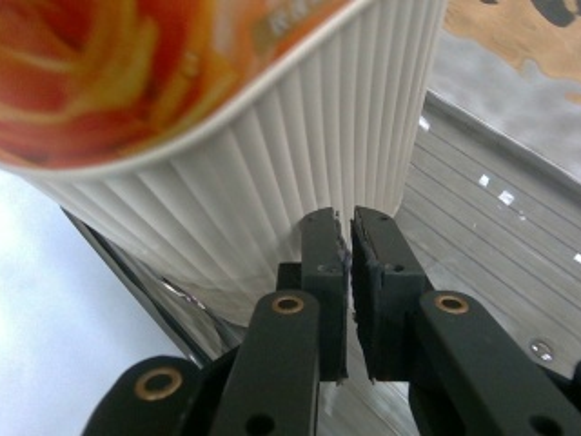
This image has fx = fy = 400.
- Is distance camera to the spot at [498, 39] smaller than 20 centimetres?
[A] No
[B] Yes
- [B] Yes
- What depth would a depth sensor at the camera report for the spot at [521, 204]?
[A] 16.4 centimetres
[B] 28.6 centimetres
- [A] 16.4 centimetres
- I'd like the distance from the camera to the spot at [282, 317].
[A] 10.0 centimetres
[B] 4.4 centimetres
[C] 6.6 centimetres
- [C] 6.6 centimetres
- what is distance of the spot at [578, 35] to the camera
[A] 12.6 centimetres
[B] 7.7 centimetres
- [A] 12.6 centimetres
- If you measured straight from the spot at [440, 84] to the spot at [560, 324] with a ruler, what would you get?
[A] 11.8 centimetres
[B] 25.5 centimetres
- [A] 11.8 centimetres
